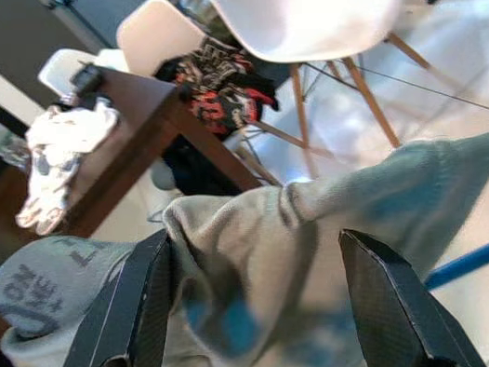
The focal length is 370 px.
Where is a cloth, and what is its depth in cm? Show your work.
Pixel: (60, 135)
Edges: (17, 224), (81, 108)
Span in pixels = √((81 − 17)² + (224 − 108)²) = 132 px
Real span ≈ 28.4 cm
Distance from the camera = focal length × real span ÷ span in pixels = 370 × 28.4 ÷ 132 = 79.6 cm
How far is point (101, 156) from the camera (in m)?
0.720
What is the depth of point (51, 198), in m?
0.720
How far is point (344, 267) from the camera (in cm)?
10.7
